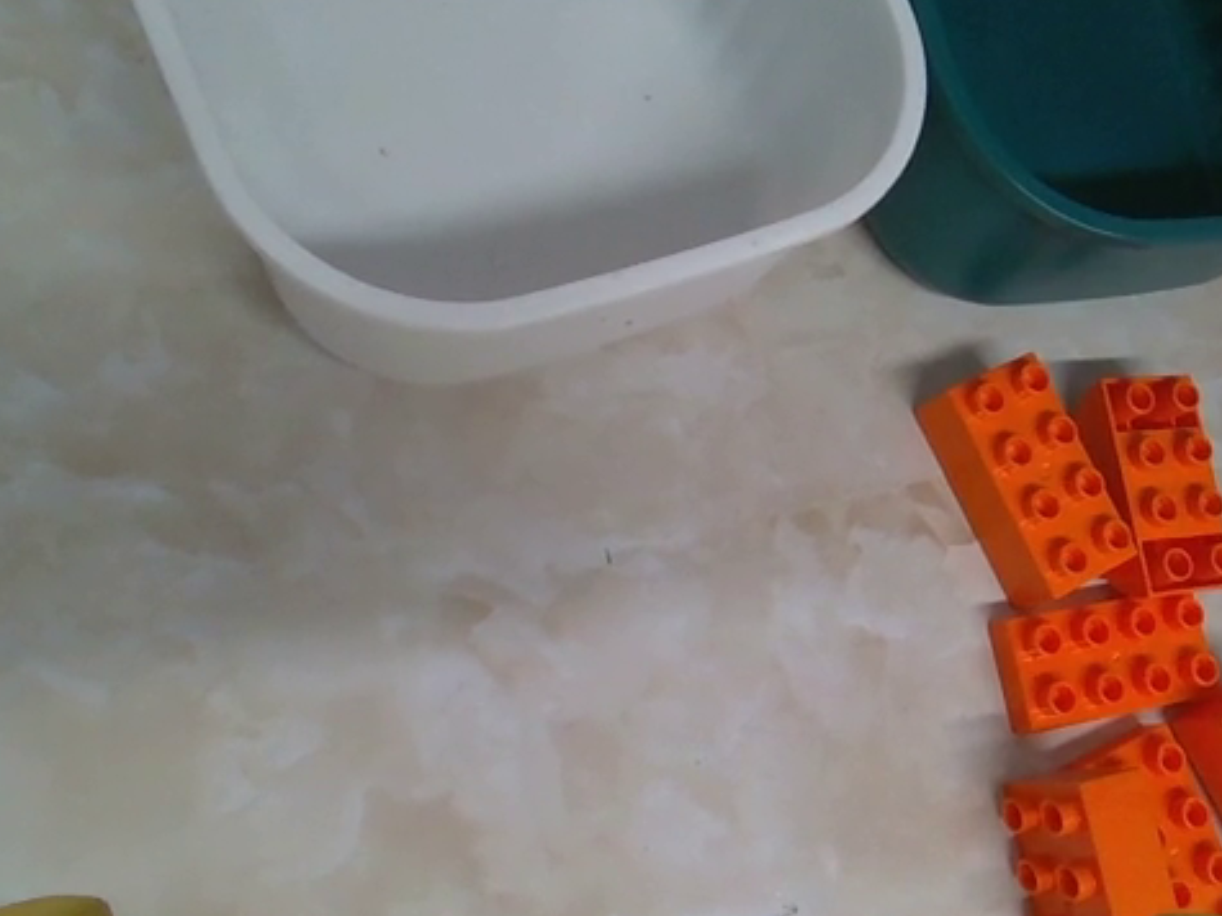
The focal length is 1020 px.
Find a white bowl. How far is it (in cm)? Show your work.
Location: (564, 299)
Edge pixels: (204, 172), (899, 172)
Size in the image = 899 − 204 = 695 px
Actual size ≈ 14.5 cm
Distance from the camera = focal length × actual size ÷ size in the image = 1020 × 14.5 ÷ 695 = 21.3 cm
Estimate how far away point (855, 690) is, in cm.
27.0
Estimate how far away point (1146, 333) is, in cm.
31.7
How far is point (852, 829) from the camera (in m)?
0.263
